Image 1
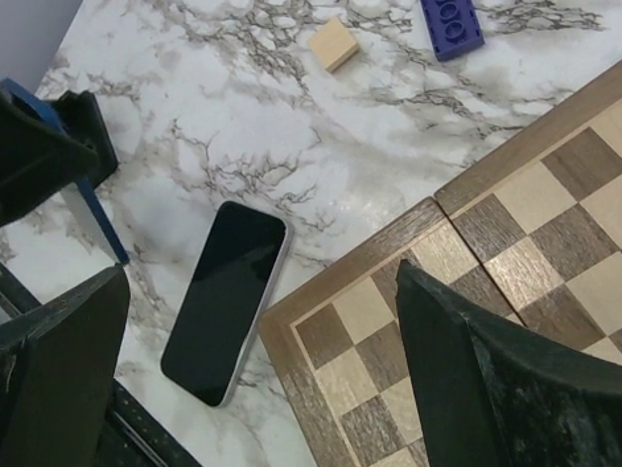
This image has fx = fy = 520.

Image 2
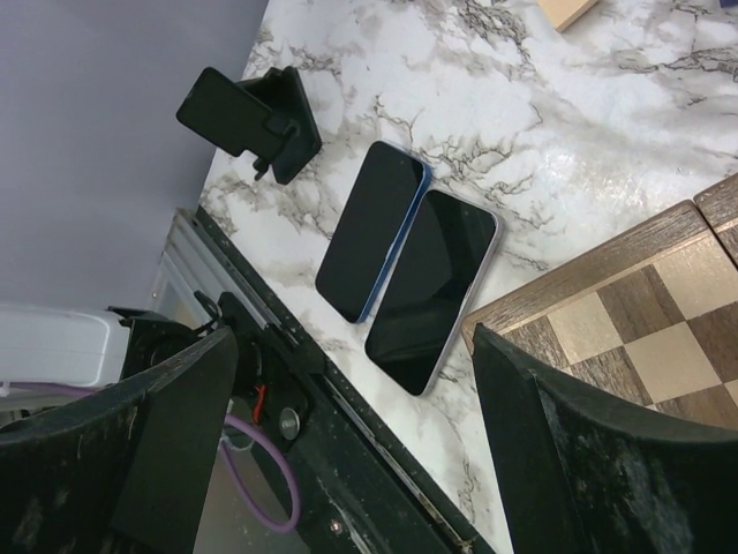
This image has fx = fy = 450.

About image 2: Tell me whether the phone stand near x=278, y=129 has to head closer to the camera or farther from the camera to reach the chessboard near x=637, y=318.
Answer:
closer
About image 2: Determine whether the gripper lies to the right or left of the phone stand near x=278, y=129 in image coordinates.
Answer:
right
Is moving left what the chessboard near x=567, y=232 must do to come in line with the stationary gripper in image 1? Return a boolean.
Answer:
true
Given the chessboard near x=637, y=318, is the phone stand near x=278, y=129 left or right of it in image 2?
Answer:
left
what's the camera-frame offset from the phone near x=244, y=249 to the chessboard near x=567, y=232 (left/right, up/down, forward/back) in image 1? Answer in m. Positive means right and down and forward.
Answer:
+0.177, -0.017, -0.121
